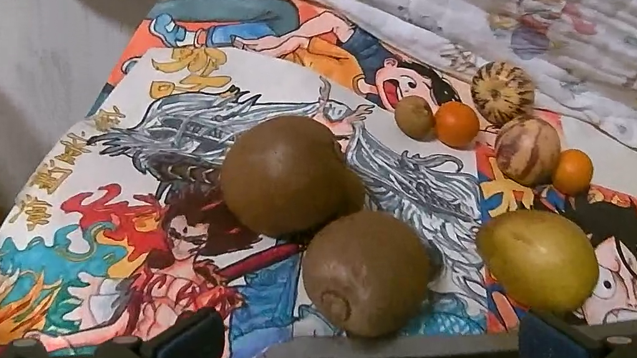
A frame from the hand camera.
- To tow the kiwi over to the green lemon, which way should the robot drag it, left or right?
- right
- If the aim is to nudge the green lemon so it ends up nearer the kiwi, should the gripper contact the green lemon on its right or left side from the camera's perspective?
- right
